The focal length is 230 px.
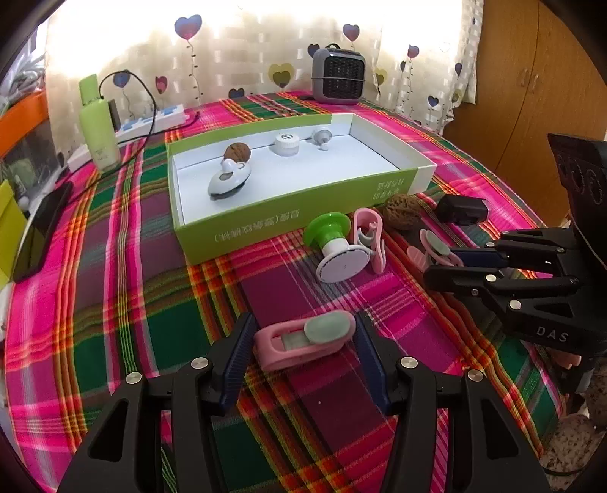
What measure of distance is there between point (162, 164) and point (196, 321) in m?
0.215

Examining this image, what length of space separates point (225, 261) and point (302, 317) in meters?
0.063

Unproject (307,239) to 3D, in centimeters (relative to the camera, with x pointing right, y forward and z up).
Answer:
(0.3, 14.7, 1.2)

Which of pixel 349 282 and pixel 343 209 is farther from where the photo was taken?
pixel 343 209

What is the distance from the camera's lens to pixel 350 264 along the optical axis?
13.5 centimetres

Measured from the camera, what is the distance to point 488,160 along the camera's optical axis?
73.1 cm

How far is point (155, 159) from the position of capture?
241 millimetres

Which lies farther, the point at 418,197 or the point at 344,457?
the point at 418,197

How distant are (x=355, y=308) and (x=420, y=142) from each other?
340mm

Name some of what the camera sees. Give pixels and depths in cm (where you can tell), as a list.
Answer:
- wooden wardrobe (531,114)
- small grey fan heater (338,76): 36.6 cm
- heart-print curtain (247,46)

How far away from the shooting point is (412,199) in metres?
0.166

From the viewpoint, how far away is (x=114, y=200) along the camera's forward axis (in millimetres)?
190

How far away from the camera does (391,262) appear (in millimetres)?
160

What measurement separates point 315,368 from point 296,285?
0.170 ft

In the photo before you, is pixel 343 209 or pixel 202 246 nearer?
pixel 202 246

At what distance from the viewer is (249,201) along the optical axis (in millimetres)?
189

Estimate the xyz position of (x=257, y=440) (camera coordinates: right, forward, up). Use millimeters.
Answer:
(-22, 87, -89)

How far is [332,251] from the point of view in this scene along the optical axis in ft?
0.420
